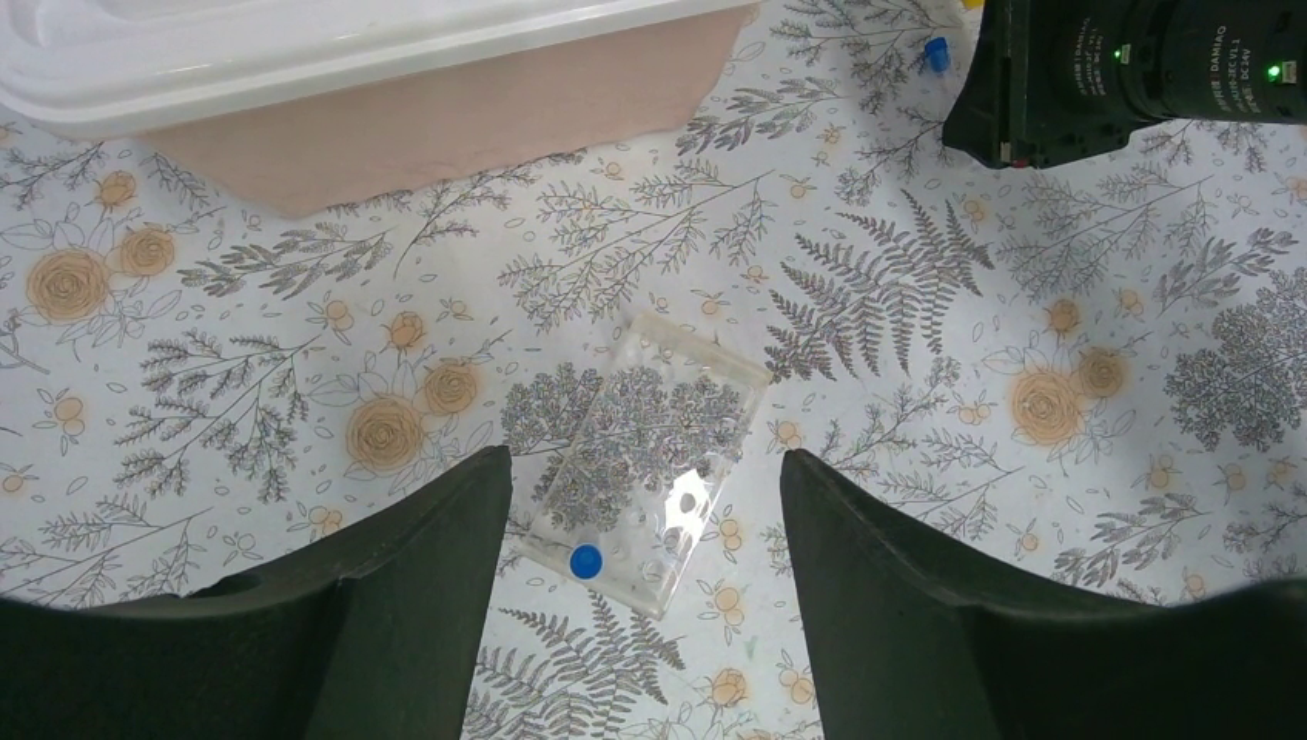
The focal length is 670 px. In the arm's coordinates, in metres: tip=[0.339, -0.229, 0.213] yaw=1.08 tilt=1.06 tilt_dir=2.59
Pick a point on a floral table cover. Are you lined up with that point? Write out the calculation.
Floral table cover: at (1022, 330)
Where the gripper would land, going straight down: (615, 483)
Error right in the image: about 0.237 m
Error up in the image: about 0.088 m
Image right, in the arm's axes = (cos(yaw), sin(yaw)) = (cos(1.08), sin(1.08)) = (0.471, 0.882)
Image up, in the arm's axes = (-sin(yaw), cos(yaw)) = (-0.882, 0.471)
Move = error right * image right + error up * image up = 0.237 * (0.471, 0.882) + 0.088 * (-0.882, 0.471) = (0.034, 0.250) m
New position = tip + move = (0.339, -0.229) + (0.034, 0.250) = (0.373, 0.021) m
Distance to move = sqrt(0.034^2 + 0.250^2) = 0.252 m
Lined up (within 0.02 m)? 0.252 >= 0.02, so no
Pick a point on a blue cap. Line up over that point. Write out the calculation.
Blue cap: at (587, 561)
Where the gripper would land, going straight down: (615, 483)
Error right in the image: about -0.013 m
Error up in the image: about -0.032 m
Image right, in the arm's axes = (cos(yaw), sin(yaw)) = (cos(1.08), sin(1.08)) = (0.471, 0.882)
Image up, in the arm's axes = (-sin(yaw), cos(yaw)) = (-0.882, 0.471)
Move = error right * image right + error up * image up = -0.013 * (0.471, 0.882) + (-0.032) * (-0.882, 0.471) = (0.022, -0.027) m
New position = tip + move = (0.339, -0.229) + (0.022, -0.027) = (0.361, -0.256) m
Distance to move = sqrt(0.022^2 + (-0.027)^2) = 0.035 m
Lined up already (within 0.02 m)? 0.035 >= 0.02, so no
